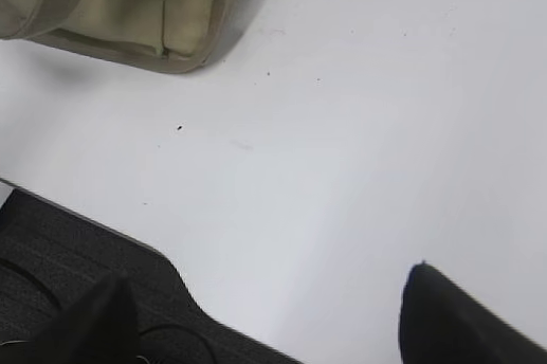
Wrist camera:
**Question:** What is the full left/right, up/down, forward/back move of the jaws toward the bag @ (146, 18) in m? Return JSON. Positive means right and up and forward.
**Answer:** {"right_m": -0.079, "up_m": 0.040, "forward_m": 0.281}

